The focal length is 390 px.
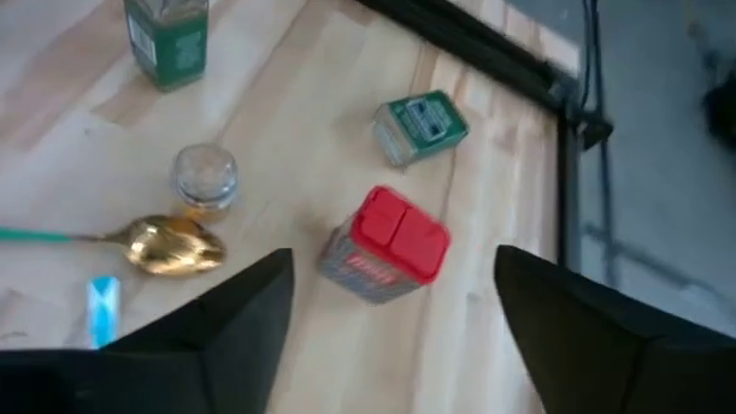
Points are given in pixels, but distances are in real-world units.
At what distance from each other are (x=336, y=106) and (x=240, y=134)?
0.101 meters

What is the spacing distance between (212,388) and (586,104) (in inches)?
22.70

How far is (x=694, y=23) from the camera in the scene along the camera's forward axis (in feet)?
11.517

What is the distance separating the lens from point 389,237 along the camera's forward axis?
0.250 metres

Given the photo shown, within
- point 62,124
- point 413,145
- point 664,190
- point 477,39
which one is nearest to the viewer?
point 62,124

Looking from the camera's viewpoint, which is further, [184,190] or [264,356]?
[184,190]

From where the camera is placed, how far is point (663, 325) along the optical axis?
0.215ft

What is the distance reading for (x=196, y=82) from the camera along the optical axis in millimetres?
333

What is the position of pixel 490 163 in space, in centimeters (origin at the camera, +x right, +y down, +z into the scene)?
(13.6, -4.9, 43.5)

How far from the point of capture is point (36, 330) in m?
0.227

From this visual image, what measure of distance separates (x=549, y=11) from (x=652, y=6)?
4.910 feet

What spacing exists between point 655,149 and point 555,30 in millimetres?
960

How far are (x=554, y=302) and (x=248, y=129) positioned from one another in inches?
11.81

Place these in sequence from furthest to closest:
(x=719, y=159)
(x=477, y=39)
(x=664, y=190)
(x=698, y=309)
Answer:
(x=719, y=159) > (x=664, y=190) > (x=698, y=309) > (x=477, y=39)

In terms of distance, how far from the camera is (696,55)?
10.578ft

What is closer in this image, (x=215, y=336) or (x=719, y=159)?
(x=215, y=336)

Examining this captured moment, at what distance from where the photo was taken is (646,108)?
8.281 ft

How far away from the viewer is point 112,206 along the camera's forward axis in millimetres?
269

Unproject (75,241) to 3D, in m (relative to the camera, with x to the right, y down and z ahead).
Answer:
(-0.190, 0.022, 0.252)

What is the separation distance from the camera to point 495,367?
33.5cm

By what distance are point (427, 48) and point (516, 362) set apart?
35.9 cm

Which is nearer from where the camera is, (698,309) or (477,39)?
(477,39)

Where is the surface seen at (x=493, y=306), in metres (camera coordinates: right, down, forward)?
(0.114, 0.091, 0.359)
